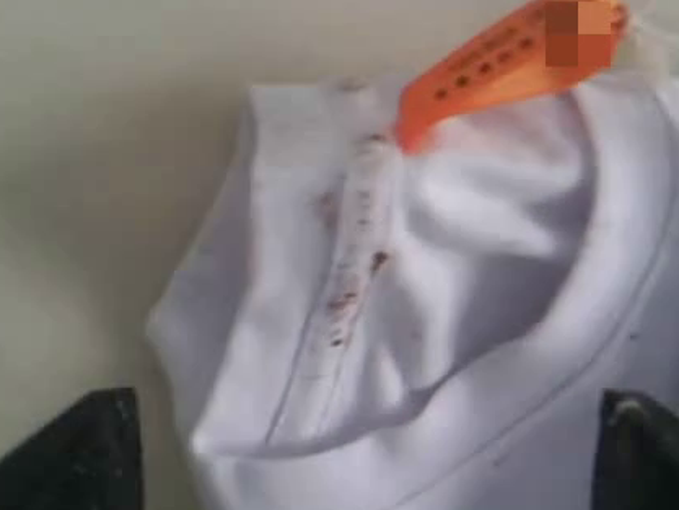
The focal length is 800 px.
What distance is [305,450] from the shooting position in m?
0.17

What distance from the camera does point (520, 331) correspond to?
0.561 feet

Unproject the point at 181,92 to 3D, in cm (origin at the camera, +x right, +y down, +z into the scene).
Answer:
(-3.7, -3.8, 18.8)

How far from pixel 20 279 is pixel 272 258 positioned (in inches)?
2.43

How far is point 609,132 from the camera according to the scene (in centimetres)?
15.8

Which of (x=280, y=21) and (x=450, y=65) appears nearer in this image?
(x=450, y=65)

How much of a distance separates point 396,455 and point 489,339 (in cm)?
3.2

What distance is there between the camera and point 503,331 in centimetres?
17.1

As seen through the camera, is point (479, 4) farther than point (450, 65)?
Yes

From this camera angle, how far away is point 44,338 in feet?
0.58

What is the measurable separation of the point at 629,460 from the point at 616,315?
2.56 inches

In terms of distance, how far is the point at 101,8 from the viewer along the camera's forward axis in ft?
0.62

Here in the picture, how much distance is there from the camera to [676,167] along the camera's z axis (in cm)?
16.0

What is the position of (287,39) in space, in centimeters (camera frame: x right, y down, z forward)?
(-1.3, -5.2, 19.3)

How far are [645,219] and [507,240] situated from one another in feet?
0.09

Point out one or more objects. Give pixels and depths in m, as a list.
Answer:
- orange neck tag (516,61): 0.149 m

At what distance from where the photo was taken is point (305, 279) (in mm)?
156
